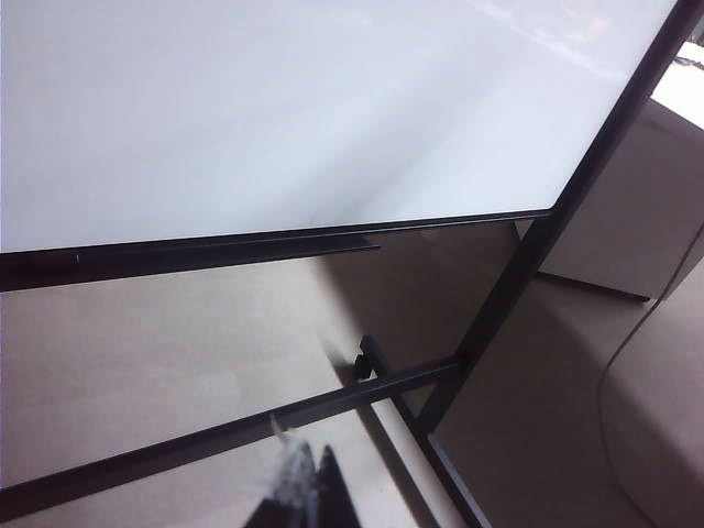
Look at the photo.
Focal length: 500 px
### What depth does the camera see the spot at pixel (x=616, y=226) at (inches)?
66.5 in.

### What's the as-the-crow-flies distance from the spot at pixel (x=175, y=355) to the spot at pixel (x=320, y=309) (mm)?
419 mm.

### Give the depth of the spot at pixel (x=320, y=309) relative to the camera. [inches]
57.1 in.

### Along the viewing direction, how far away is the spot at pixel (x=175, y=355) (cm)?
120.5 cm.

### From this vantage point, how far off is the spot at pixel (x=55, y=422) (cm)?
101.1 cm.

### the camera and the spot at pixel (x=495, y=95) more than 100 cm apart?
No.

